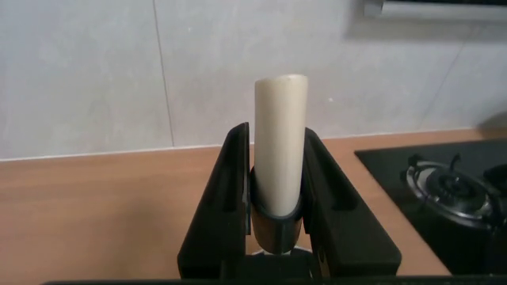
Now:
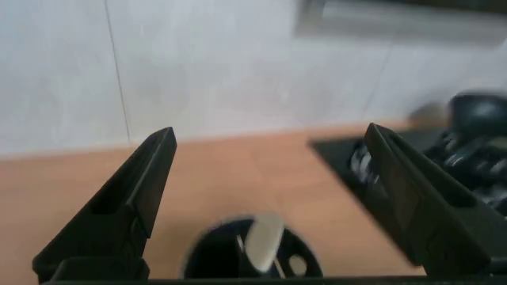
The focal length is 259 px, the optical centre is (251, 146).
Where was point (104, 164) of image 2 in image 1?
[149, 168]
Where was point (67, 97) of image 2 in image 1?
[118, 103]
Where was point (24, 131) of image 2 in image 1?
[81, 134]
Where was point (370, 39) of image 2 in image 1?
[434, 39]
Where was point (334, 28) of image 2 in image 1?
[392, 29]
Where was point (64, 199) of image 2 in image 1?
[112, 201]
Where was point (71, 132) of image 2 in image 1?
[121, 136]
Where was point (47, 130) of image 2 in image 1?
[100, 133]
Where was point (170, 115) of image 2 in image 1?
[213, 120]
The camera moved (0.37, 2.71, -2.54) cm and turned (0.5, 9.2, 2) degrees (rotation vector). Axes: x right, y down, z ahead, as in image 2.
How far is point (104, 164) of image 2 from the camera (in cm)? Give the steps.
Same point in image 1: (149, 168)
Lens distortion: small
Without the rotation = (149, 168) rotated by (-0.5, -9.2, -2) degrees = (98, 177)
Shift in y = 177 - 164 = 13 px
Pixels from centre = 177 - 146 = 31 px
Depth = (focal length * move down - pixels from centre * move ahead) / shift = (259 * 2.71 - 31 * (-2.54)) / 13 = (701.89 - (-78.74)) / 13 = 780.63 / 13 = 60.0 cm
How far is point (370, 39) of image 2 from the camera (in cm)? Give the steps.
Same point in image 1: (434, 39)
Lens distortion: too large to triangulate
Depth ≈ 66.1 cm
